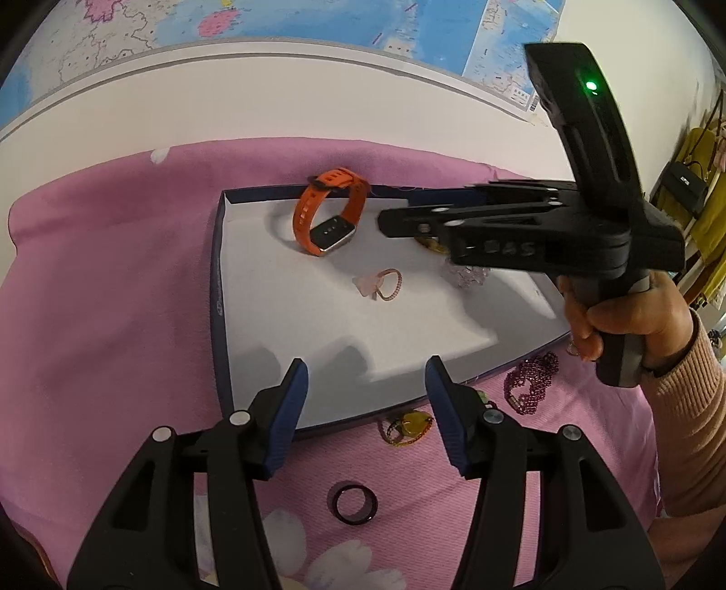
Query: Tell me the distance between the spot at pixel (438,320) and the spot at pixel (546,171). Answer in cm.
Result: ~43.9cm
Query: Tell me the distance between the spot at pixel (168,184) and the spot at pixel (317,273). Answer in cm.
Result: ~19.4cm
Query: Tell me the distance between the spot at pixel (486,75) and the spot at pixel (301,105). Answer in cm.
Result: ~23.5cm
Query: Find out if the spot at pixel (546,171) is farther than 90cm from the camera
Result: No.
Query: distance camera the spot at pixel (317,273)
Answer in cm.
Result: Roughly 19.7cm.
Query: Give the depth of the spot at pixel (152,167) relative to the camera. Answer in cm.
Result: It's about 20.0cm away.
